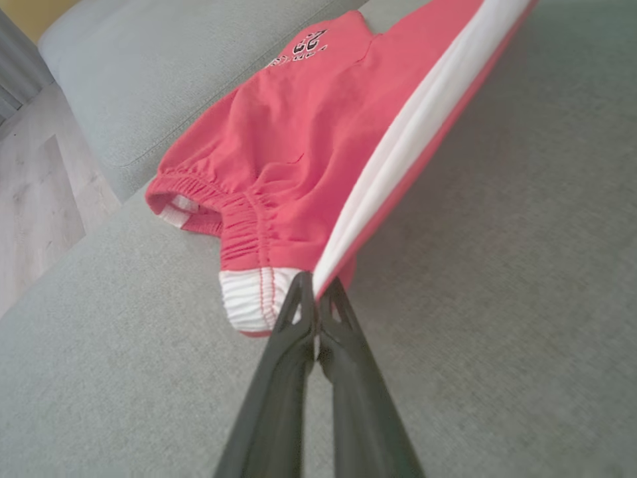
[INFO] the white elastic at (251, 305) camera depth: 5.0 inches
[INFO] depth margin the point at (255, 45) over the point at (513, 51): 11.2 inches
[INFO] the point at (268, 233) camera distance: 5.8 inches
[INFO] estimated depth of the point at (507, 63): 8.6 inches
